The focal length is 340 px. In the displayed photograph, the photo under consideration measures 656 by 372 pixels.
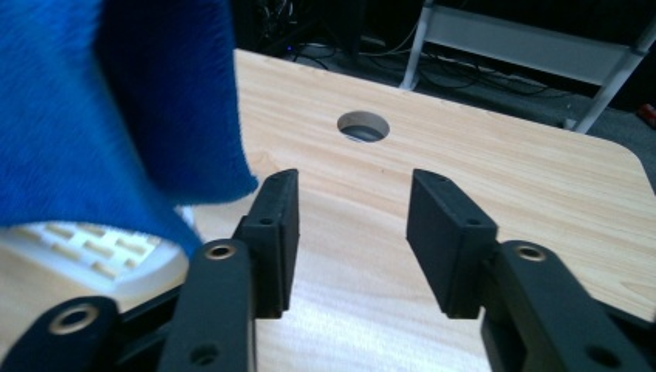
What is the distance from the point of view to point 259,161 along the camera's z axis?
0.275 m

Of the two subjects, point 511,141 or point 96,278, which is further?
point 511,141

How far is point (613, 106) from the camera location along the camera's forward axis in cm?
161.3

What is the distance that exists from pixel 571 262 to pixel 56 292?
323mm

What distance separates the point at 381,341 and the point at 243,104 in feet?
0.814

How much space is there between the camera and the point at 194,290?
0.060 m

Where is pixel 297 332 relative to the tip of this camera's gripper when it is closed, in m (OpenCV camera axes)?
(-0.025, 0.071, 0.071)

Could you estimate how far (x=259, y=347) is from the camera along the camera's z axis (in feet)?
0.579

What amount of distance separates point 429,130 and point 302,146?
123 millimetres

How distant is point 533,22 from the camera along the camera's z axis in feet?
4.916

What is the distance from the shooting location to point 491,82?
1684 mm

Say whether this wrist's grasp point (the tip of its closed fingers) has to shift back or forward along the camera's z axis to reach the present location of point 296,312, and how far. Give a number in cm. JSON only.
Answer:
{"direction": "forward", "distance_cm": 7.8}

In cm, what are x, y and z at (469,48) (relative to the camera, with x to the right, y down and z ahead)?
(58.7, -56.7, 137.1)

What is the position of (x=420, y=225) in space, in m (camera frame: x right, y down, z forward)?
(0.027, 0.011, 0.098)

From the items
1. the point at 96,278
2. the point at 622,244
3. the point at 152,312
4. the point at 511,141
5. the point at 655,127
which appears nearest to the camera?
the point at 152,312

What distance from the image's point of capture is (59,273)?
19.7cm

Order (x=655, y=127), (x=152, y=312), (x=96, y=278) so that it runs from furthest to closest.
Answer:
(x=655, y=127)
(x=96, y=278)
(x=152, y=312)

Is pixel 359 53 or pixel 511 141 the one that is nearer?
pixel 511 141

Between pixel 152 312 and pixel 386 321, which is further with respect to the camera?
pixel 386 321

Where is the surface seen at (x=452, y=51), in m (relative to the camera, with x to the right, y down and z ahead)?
(0.661, -0.708, 1.753)

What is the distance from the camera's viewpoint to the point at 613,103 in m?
1.597

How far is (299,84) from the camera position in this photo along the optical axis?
362 millimetres

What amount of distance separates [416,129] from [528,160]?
101 mm

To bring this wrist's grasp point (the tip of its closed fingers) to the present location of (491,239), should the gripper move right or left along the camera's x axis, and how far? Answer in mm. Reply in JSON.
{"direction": "right", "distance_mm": 27}

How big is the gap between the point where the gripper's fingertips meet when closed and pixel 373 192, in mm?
149

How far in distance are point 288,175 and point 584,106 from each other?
1.978 metres

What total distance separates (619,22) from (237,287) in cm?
193.6
